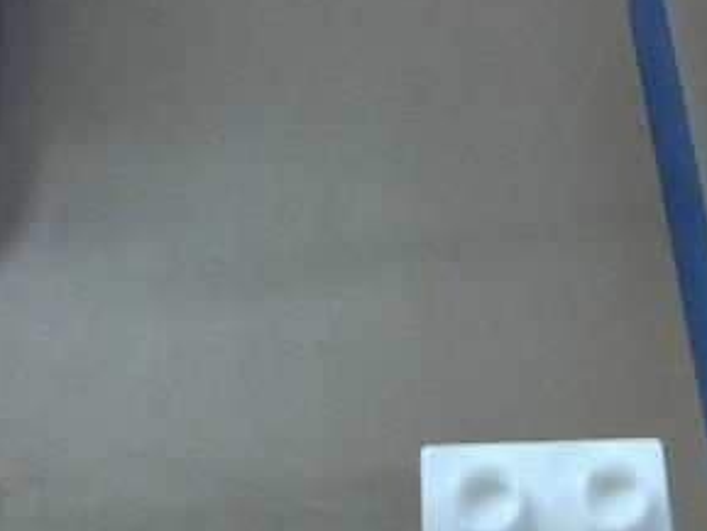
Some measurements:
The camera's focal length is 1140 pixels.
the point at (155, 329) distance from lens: 28.6 cm
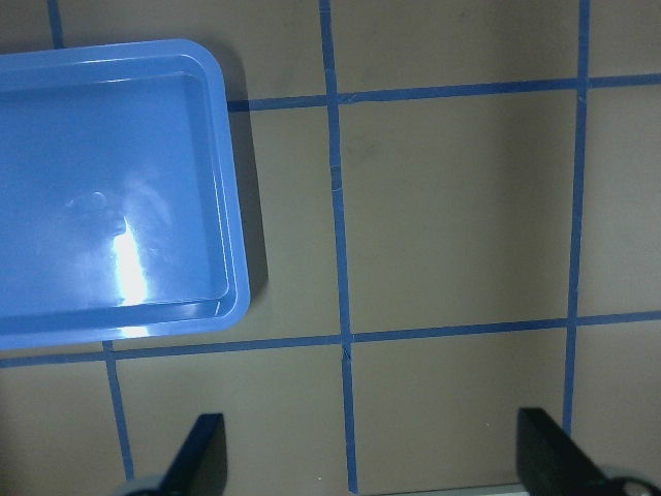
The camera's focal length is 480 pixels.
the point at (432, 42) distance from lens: 44.5 cm
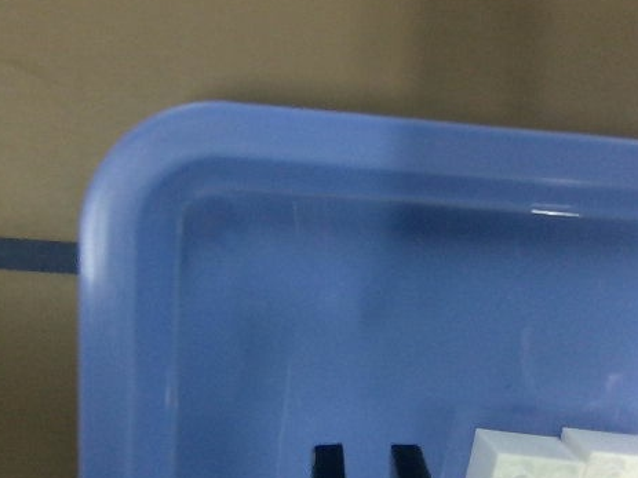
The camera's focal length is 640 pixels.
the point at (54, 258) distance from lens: 21.4 cm
